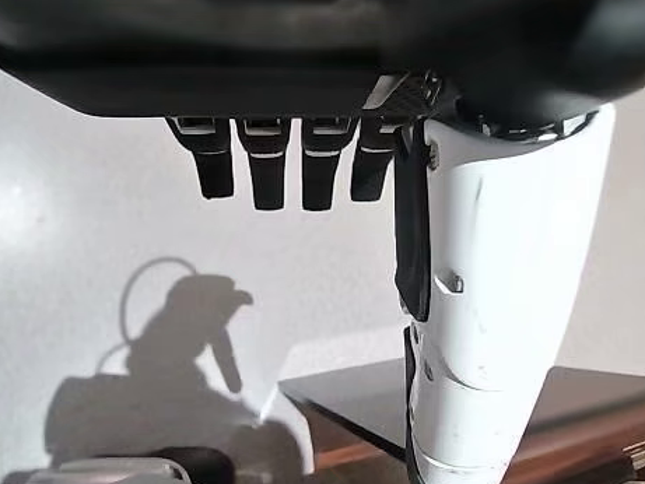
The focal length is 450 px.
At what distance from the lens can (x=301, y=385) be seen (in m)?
0.60

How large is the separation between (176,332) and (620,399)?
1.545 feet

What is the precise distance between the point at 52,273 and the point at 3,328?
82 mm

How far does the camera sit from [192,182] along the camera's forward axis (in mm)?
644

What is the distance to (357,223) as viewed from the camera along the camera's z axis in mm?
702

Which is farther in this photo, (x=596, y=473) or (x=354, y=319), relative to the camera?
(x=354, y=319)

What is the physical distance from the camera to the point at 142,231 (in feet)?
1.97

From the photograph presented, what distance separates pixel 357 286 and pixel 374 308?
0.132 ft

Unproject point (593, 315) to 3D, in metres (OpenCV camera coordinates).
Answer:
(0.440, 0.120, 0.766)

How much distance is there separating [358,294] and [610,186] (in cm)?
52.7

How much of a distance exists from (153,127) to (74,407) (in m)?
0.39

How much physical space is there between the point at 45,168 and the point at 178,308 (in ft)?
0.86

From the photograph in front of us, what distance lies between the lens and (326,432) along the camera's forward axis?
0.60 metres

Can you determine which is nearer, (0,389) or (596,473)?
(596,473)

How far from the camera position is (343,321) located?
648mm

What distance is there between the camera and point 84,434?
513 millimetres

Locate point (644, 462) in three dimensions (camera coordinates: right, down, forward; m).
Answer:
(0.231, 0.159, 0.340)

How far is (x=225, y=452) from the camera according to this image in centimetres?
55.3

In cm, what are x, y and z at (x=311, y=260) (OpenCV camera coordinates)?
(-1.9, 2.7, 66.2)

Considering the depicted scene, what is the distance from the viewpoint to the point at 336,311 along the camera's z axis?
25.56 inches
